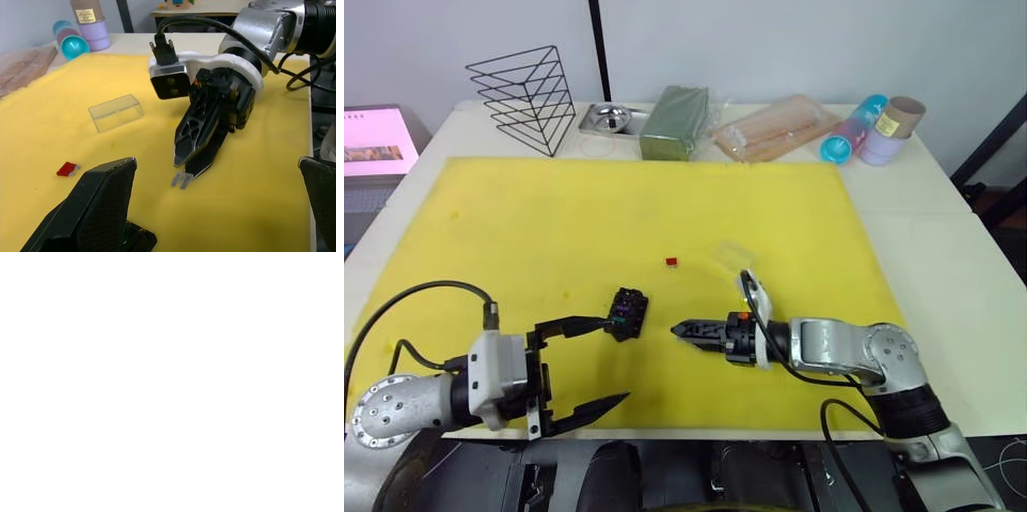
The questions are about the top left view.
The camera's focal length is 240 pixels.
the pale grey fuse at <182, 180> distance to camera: 235 millimeters.
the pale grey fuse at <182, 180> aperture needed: 17 millimeters.
